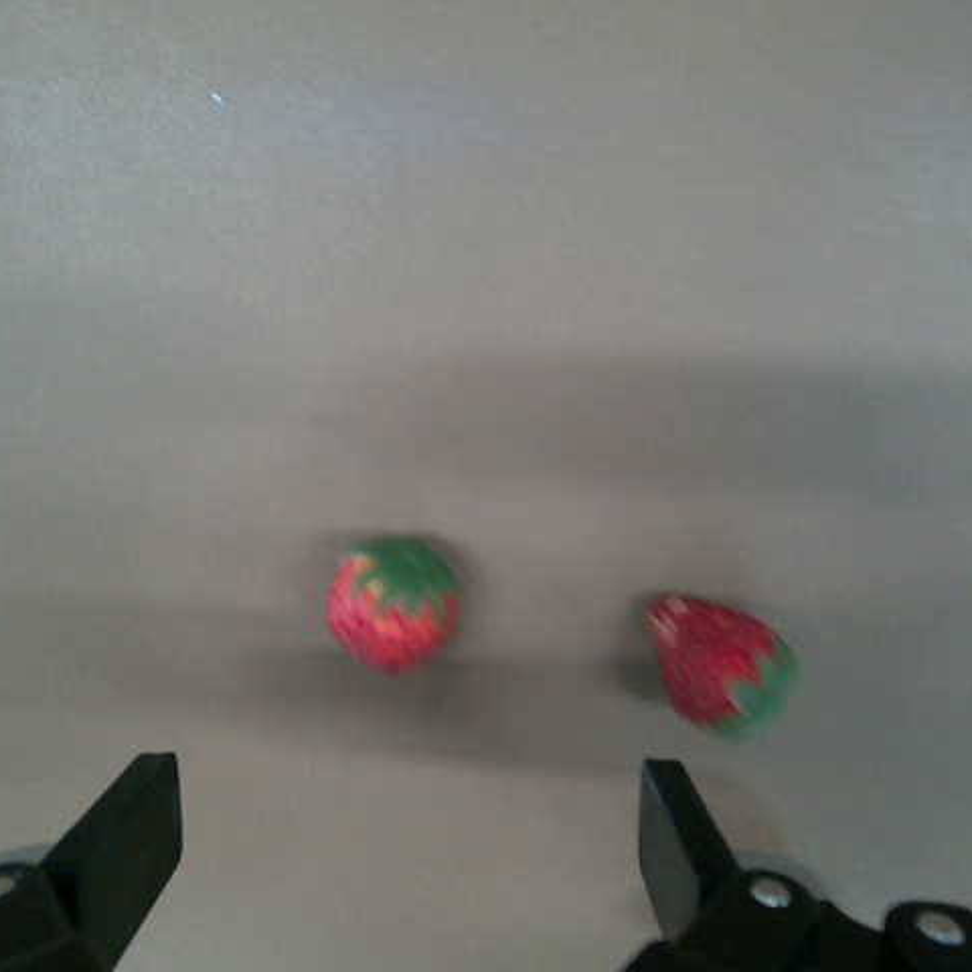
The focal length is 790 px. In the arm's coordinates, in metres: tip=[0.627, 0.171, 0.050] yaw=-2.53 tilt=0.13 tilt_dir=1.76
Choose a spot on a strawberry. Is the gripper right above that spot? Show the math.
Strawberry: pixel (389, 612)
Where the gripper would land: (437, 664)
Gap right in the picture ≈ -0.008 m
Gap up in the picture ≈ 0.027 m
Picture right, in the arm's axes = (cos(yaw), sin(yaw)) = (cos(-2.53), sin(-2.53)) = (-0.819, -0.574)
Picture up, in the arm's axes = (-sin(yaw), cos(yaw)) = (0.574, -0.819)
Move = gap right × picture right + gap up × picture up = -0.008 × (-0.819, -0.574) + 0.027 × (0.574, -0.819) = (0.022, -0.018) m
Goal = tip + move = (0.627, 0.171) + (0.022, -0.018) = (0.649, 0.153) m
Length of the move = √(0.022² + (-0.018)²) = 0.028 m
Lined up (within 0.02 m)? 0.028 ≥ 0.02, so no
